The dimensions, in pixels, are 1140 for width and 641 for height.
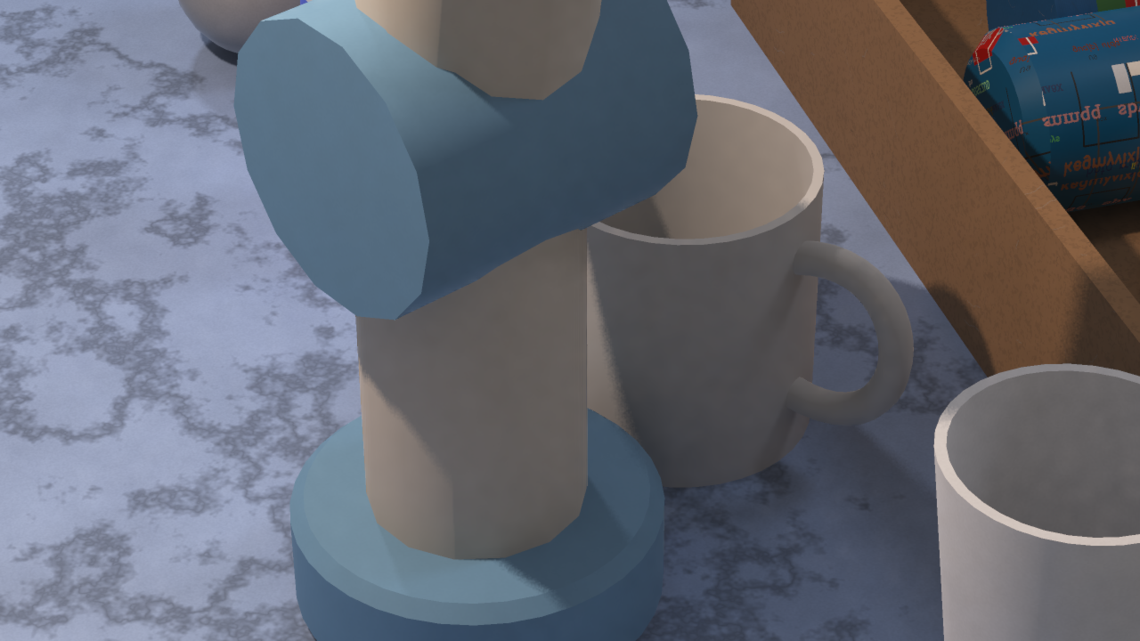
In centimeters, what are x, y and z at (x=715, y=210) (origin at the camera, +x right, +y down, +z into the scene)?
(4.5, -3.4, 86.4)

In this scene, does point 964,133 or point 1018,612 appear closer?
point 1018,612

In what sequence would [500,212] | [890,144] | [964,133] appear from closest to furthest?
[500,212], [964,133], [890,144]

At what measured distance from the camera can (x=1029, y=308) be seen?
83.1 cm

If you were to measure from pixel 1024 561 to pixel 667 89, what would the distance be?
0.472 ft

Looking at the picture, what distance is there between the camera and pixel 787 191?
2.757 ft

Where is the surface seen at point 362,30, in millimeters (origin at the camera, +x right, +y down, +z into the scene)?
(-49, -68, 659)

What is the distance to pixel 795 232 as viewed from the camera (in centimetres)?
79.5

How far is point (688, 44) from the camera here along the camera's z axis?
1041 millimetres

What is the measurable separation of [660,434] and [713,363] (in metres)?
0.029

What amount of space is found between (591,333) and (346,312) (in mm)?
122

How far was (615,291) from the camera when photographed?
795 mm

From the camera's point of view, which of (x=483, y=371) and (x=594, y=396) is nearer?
(x=483, y=371)

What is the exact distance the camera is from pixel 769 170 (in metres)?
0.844

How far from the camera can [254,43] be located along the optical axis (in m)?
0.685

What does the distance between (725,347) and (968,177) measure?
0.361 ft

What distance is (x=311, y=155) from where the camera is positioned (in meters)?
0.684

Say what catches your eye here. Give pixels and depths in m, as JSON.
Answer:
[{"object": "mug", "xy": [728, 305], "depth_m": 0.794}]
